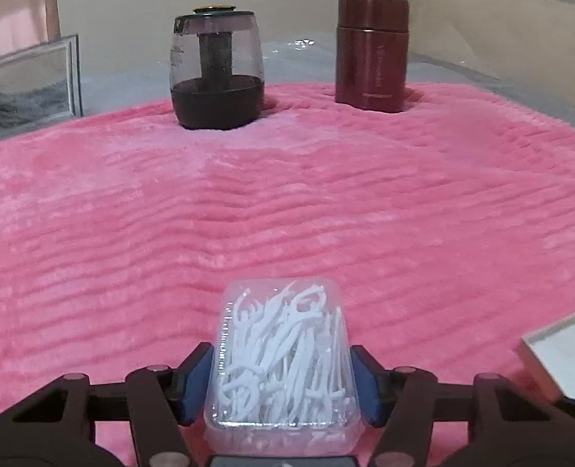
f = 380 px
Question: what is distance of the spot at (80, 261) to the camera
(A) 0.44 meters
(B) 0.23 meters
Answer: (B)

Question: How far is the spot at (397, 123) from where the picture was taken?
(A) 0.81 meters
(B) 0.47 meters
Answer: (B)

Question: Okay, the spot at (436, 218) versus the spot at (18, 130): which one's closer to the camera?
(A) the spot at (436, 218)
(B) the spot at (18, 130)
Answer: (A)

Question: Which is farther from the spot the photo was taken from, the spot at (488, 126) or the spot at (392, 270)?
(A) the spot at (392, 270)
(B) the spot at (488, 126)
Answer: (B)

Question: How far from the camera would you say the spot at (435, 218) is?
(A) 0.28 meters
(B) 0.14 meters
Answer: (A)

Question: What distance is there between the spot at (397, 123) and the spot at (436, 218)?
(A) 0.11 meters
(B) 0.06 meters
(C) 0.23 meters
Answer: (C)

